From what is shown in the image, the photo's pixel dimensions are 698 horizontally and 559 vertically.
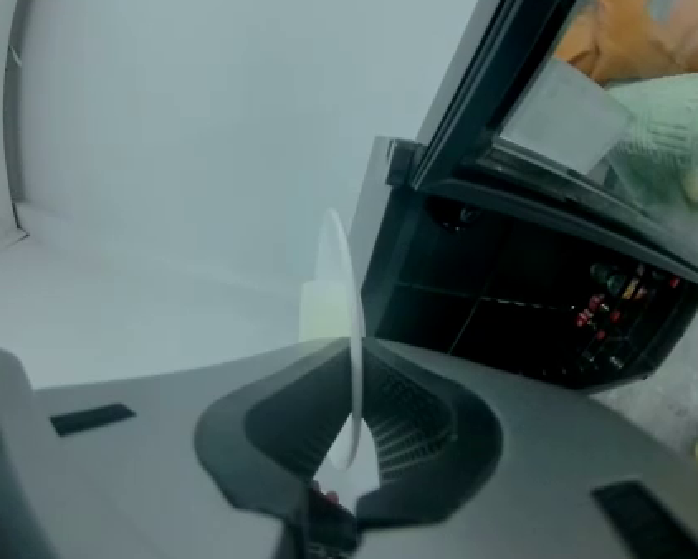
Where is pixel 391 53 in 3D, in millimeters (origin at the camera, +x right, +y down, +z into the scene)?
(101, -560, 459)

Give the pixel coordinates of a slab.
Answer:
(325, 310)

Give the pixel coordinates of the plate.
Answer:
[353,344]

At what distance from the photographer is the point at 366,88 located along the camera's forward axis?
51.5cm

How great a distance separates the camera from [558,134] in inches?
4.70

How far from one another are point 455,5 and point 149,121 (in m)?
0.962

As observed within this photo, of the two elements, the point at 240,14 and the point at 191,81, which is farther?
the point at 191,81

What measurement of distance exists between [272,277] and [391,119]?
2.045 ft

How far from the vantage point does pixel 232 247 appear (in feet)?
2.594

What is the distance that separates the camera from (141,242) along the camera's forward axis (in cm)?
80.4

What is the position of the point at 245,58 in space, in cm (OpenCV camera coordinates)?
(-29.1, -56.1, 47.2)

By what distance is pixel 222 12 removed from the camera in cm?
39.1

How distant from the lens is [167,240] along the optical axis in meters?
0.791

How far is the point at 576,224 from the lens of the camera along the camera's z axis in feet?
0.480

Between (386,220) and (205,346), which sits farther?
(205,346)

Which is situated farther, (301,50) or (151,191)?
(151,191)

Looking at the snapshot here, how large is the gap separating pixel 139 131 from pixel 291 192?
0.558 metres

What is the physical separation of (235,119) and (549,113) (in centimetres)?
72.3

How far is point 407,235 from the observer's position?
22.6 centimetres
